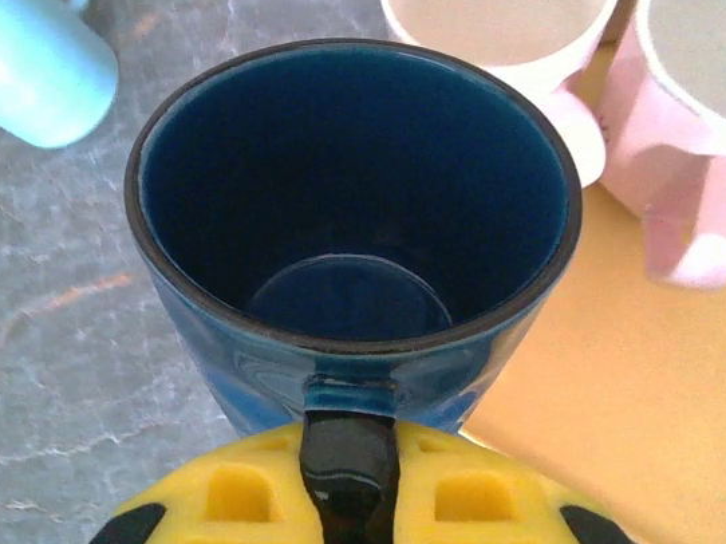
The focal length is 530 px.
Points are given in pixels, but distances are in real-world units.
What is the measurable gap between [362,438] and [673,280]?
0.419ft

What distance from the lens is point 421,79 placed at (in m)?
0.125

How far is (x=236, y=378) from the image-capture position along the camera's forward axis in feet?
0.325

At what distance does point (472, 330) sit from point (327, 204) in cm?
8.5

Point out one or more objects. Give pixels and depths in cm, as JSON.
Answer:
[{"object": "yellow tray", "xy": [651, 389], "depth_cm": 23.0}, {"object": "navy mug", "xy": [354, 201], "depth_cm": 15.7}]

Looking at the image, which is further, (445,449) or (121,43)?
(121,43)

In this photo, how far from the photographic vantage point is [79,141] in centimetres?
32.2

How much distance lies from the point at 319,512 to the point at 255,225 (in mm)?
95

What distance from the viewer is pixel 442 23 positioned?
0.626 feet

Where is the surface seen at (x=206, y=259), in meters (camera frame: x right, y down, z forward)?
(-0.040, -0.003, 0.135)

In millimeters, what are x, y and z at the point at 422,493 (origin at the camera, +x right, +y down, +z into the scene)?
(8, 28, 67)

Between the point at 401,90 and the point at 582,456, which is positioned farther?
the point at 582,456

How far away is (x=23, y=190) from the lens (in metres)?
0.322

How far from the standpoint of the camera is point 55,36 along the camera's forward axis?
0.280 metres

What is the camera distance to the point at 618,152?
0.584ft

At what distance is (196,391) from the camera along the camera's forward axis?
0.895ft

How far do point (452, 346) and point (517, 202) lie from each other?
5.3 centimetres

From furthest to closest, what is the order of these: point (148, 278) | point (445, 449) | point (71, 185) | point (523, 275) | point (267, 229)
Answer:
point (71, 185)
point (148, 278)
point (267, 229)
point (523, 275)
point (445, 449)
